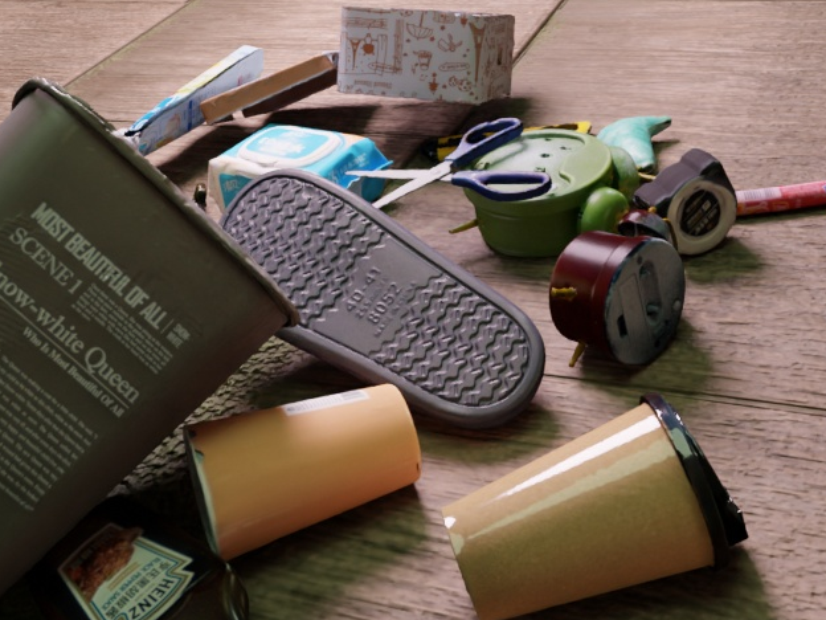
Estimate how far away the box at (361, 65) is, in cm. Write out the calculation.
Opposite edges: (200, 104), (510, 83)
Actual size ≈ 28.5 cm
Apparent size = √((510 - 200)² + (104 - 83)²) = 311 px
Focal length ≈ 1210 px
Distance from the camera = focal length · actual size / apparent size = 1210 · 28.5 / 311 = 110.9 cm
